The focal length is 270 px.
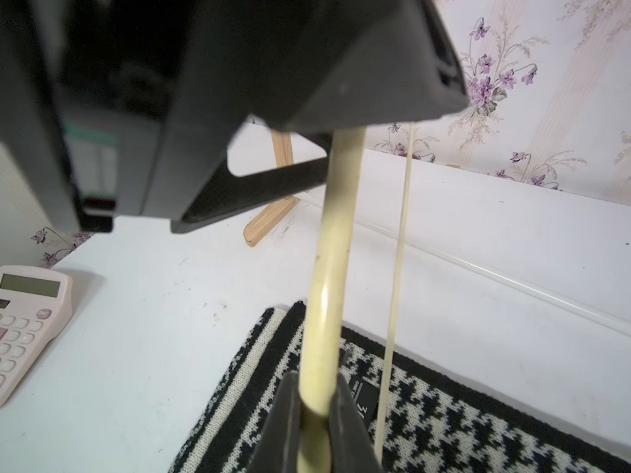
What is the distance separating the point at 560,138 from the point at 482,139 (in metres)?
0.10

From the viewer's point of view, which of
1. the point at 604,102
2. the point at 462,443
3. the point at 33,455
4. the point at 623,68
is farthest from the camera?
the point at 604,102

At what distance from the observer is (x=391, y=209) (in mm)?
440

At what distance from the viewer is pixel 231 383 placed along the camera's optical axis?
0.875 ft

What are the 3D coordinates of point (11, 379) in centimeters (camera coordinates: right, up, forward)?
(-33.1, -14.5, 28.6)

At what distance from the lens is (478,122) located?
472mm

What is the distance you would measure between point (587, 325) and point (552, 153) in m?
0.28

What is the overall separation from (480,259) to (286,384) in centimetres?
37.3

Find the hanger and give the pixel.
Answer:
[328,282]

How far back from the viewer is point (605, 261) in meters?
0.35

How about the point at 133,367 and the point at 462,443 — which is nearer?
the point at 462,443

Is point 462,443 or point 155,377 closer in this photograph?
point 462,443

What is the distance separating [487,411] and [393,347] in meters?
0.09

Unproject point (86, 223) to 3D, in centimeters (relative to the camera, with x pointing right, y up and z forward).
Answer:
(-6.0, 0.3, 6.9)

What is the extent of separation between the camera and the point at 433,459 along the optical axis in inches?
2.41

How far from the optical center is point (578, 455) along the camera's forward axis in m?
0.21

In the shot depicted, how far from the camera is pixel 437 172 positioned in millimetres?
496

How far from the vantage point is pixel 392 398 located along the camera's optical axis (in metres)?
0.08
